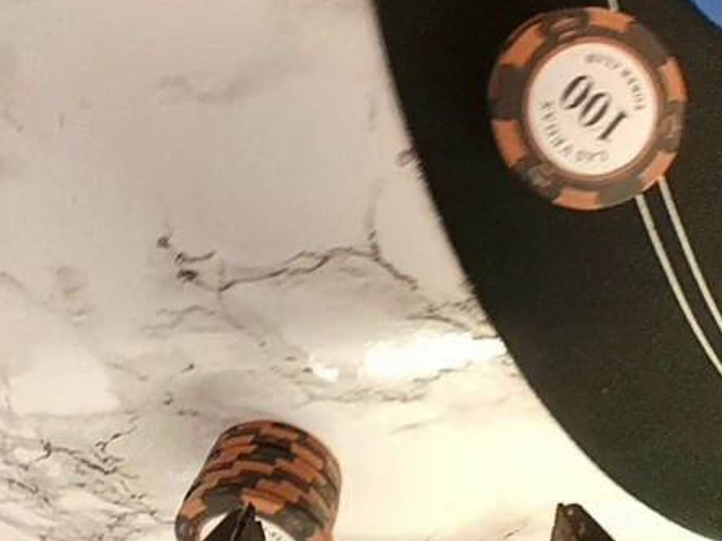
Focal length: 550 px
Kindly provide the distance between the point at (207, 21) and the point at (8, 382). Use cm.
Around 13 centimetres
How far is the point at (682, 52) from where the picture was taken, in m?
Around 0.10 metres
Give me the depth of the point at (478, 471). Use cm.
Around 15 centimetres
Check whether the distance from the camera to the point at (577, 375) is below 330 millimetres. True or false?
True
